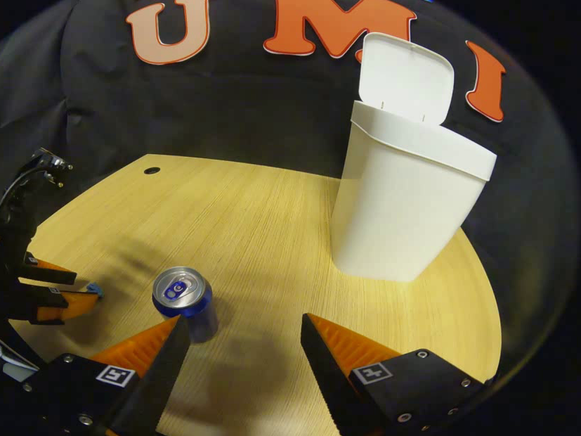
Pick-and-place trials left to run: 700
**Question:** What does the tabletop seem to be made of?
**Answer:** It seems to be made of light-coloured wood.

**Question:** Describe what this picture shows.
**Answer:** A gripper with orange-lined fingers reaches over a wooden table holding a drink can and an open white bin, with large letters on a dark backdrop behind.

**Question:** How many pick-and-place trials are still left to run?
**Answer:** There are 700 trials left to run.

**Question:** Could you estimate how far the white bin at (405, 200) is from the camera?
**Answer:** 24.7 centimetres

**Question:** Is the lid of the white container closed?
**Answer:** No, it's open.

